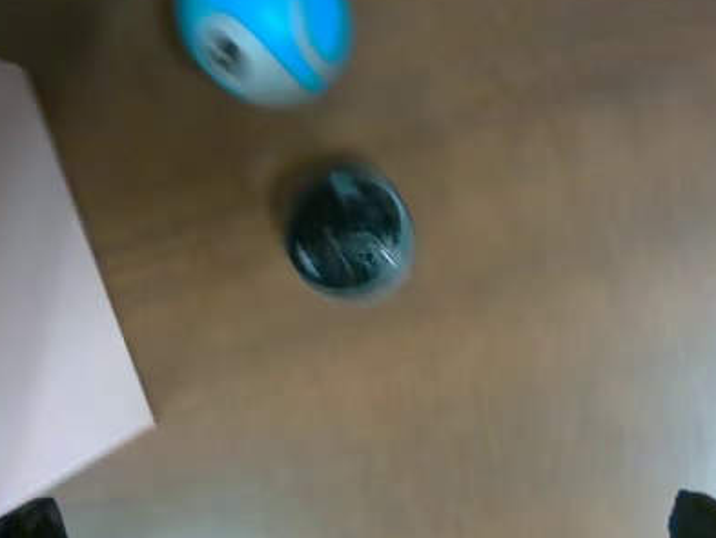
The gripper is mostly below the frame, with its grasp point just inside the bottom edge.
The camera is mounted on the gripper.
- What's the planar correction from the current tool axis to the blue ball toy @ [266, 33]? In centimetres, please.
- Go 3.0 centimetres to the left and 7.4 centimetres up.
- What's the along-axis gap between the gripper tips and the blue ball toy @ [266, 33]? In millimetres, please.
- Close to 151 millimetres.
